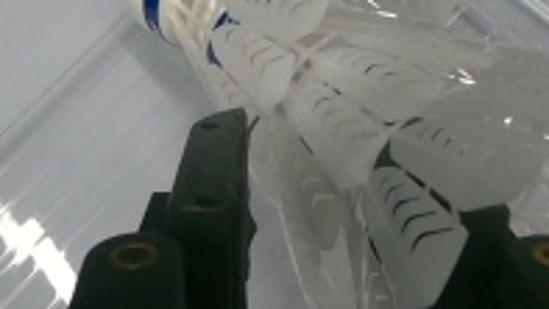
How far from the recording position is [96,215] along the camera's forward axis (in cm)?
17.1

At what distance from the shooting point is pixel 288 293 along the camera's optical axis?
157 mm

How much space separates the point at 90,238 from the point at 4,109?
0.052 meters

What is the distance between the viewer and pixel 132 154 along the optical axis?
17.4 centimetres

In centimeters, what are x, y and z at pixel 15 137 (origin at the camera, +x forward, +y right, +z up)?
(18.2, -7.9, 0.5)

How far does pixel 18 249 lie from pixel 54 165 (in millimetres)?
26

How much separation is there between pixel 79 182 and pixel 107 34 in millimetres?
46

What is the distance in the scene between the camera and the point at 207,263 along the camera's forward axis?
0.250ft

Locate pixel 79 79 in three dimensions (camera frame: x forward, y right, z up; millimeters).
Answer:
(183, -59, 23)

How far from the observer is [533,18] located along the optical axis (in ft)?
0.537

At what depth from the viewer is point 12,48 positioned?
191 millimetres

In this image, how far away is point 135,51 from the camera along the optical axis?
0.182 m

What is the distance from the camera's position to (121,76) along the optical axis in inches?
7.11

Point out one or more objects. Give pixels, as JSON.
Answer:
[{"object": "white feather shuttlecock", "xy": [344, 76]}]
